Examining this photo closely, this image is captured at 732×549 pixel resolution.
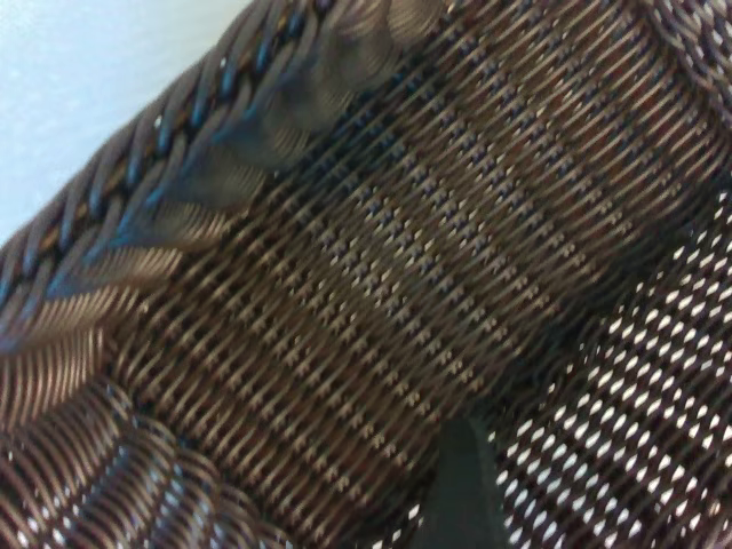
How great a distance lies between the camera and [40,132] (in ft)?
0.721

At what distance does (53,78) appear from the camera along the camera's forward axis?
21.7 centimetres

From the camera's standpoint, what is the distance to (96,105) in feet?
0.723

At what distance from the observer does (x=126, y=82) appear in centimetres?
22.0

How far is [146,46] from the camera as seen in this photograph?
219mm

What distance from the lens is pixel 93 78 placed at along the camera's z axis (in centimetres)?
21.7

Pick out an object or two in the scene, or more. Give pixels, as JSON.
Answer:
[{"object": "woven wall", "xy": [344, 263]}]

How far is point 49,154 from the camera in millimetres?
222

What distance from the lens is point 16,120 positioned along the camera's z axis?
0.715 ft
